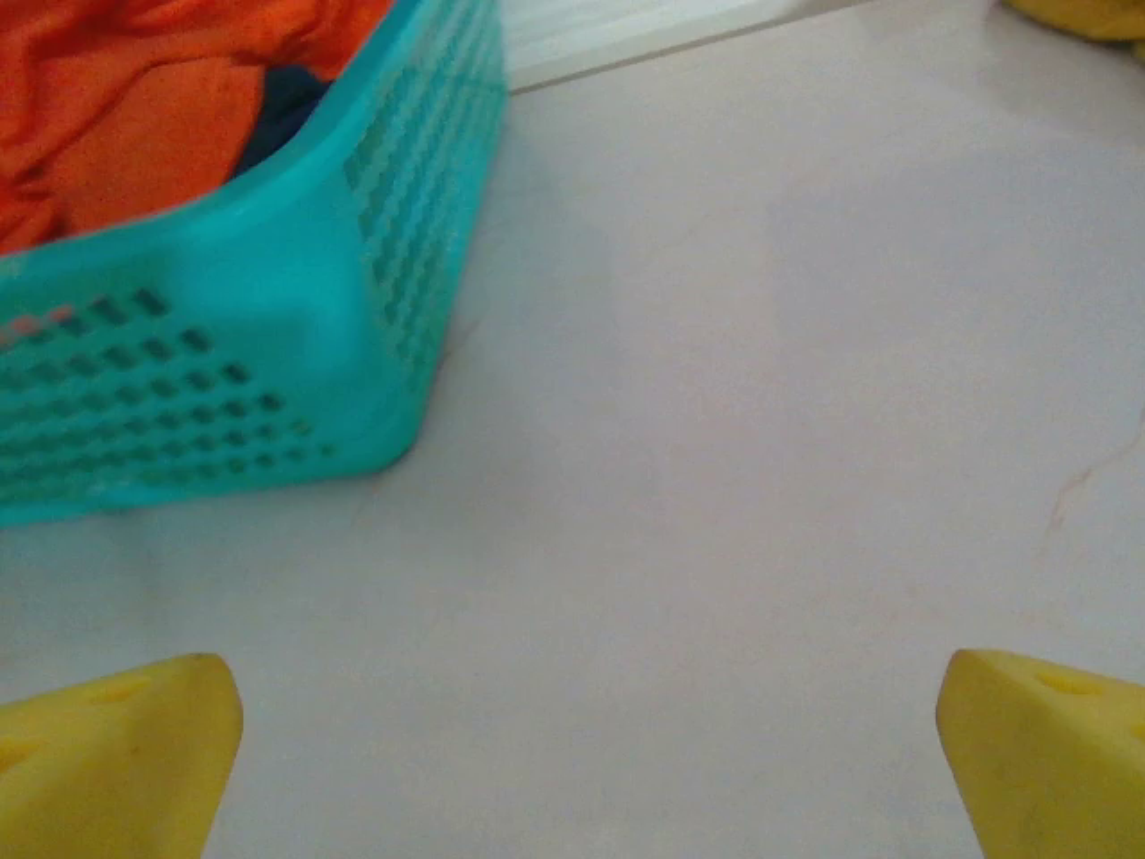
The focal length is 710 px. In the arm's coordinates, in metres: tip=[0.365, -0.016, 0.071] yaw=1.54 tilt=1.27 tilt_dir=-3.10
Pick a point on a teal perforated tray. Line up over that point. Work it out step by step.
Teal perforated tray: pixel (244, 339)
Where the gripper would land: (657, 827)
Gap right in the image ≈ -0.070 m
Gap up in the image ≈ 0.079 m
Image right, in the arm's axes = (cos(yaw), sin(yaw)) = (cos(1.54), sin(1.54)) = (0.031, 1.000)
Image up, in the arm's axes = (-sin(yaw), cos(yaw)) = (-1.000, 0.031)
Move = gap right × image right + gap up × image up = -0.070 × (0.031, 1.000) + 0.079 × (-1.000, 0.031) = (-0.081, -0.068) m
New position = tip + move = (0.365, -0.016) + (-0.081, -0.068) = (0.284, -0.084) m
Distance to move = √((-0.081)² + (-0.068)²) = 0.106 m
Lined up before the move (within 0.02 m)? 0.106 ≥ 0.02, so no
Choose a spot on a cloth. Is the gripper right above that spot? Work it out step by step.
Cloth: pixel (133, 97)
Where the gripper would land: (657, 827)
Gap right in the image ≈ -0.155 m
Gap up in the image ≈ 0.221 m
Image right, in the arm's axes = (cos(yaw), sin(yaw)) = (cos(1.54), sin(1.54)) = (0.031, 1.000)
Image up, in the arm's axes = (-sin(yaw), cos(yaw)) = (-1.000, 0.031)
Move = gap right × image right + gap up × image up = -0.155 × (0.031, 1.000) + 0.221 × (-1.000, 0.031) = (-0.226, -0.148) m
New position = tip + move = (0.365, -0.016) + (-0.226, -0.148) = (0.139, -0.164) m
Distance to move = √((-0.226)² + (-0.148)²) = 0.270 m
Lined up (within 0.02 m)? 0.270 ≥ 0.02, so no
